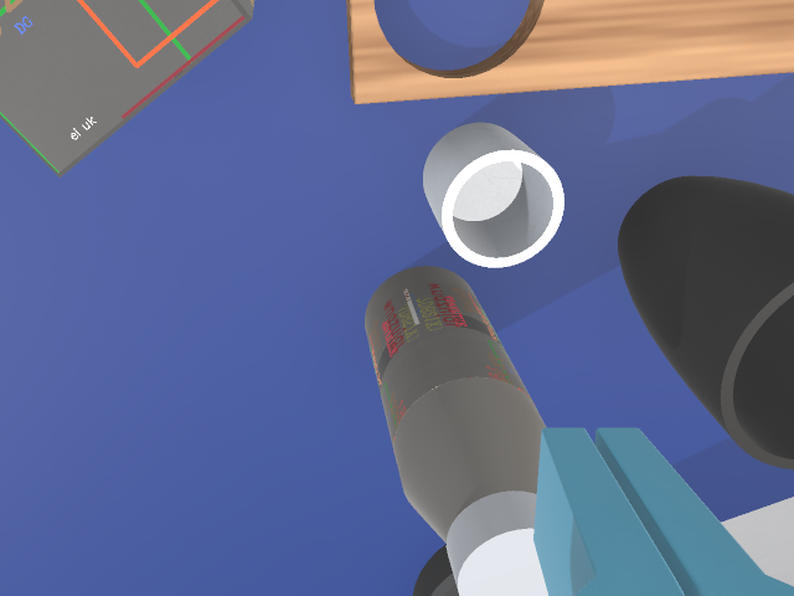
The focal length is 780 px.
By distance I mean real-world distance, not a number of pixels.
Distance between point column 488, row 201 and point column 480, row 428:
4.0 inches
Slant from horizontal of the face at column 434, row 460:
70°
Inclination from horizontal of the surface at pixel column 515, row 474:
70°
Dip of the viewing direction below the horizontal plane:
62°
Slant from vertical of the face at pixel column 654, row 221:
10°
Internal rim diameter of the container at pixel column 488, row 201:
1.3 inches
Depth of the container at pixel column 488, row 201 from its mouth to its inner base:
1.3 inches
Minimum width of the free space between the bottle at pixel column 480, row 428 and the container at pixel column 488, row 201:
0.7 inches
